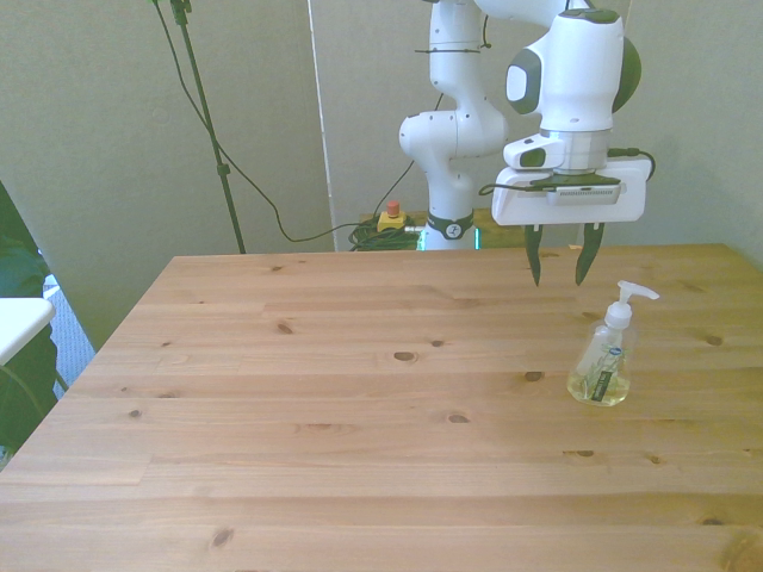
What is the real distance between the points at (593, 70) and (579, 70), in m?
0.01
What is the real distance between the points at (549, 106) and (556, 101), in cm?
1.5
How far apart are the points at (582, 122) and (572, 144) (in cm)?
2.7
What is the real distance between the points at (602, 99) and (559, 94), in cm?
4.8
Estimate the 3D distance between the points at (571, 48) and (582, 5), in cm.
21.6
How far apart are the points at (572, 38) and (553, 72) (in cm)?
3.9
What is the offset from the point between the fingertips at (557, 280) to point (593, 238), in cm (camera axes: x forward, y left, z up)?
-4.3, -3.3, 5.7
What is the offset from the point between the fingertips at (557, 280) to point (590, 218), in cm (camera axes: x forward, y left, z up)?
-6.1, -2.2, 8.2
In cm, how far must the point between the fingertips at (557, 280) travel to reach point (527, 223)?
10.7
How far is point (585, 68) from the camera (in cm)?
53.1
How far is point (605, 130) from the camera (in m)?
0.56
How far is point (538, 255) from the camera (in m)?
0.67
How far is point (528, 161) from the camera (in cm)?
59.0
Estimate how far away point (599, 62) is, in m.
0.53
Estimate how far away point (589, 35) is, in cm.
52.0
